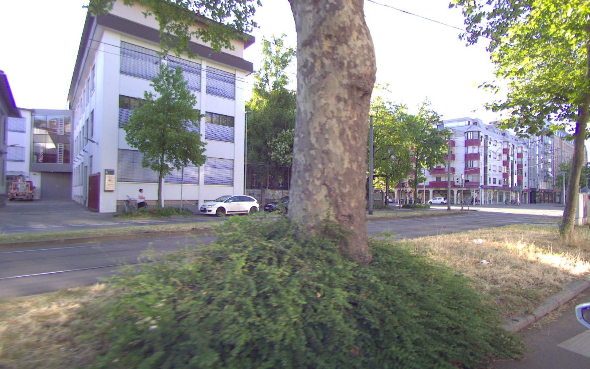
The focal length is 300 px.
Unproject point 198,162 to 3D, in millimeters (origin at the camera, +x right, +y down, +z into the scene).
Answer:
(-6766, -1582, 20684)

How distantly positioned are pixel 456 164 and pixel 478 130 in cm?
838

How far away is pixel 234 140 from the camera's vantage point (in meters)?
27.3

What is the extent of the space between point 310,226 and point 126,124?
19387 millimetres

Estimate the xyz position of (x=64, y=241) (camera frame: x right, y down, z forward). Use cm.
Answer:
(-675, 154, 880)

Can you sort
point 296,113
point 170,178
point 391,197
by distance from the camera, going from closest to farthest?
point 296,113, point 170,178, point 391,197

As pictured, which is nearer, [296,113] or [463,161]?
[296,113]

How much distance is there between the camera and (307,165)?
10.5ft

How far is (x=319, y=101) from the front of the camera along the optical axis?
3130 millimetres

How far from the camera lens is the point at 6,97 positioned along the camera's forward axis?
21877 millimetres

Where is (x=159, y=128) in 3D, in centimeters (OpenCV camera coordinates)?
(-852, -349, 1877)

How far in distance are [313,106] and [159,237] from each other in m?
8.66

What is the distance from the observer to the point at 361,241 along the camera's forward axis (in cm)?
954

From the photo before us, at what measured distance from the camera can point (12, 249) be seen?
790cm

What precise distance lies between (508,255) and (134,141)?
20.6 metres

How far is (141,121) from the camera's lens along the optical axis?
1833 cm

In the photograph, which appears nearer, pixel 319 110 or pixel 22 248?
pixel 319 110

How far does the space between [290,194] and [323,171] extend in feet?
1.61

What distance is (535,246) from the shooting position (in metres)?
7.09

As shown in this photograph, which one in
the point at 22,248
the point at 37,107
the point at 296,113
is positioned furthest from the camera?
the point at 37,107

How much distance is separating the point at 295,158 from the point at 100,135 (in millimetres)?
22198

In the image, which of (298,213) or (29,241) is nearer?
(298,213)

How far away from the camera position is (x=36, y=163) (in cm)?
4072
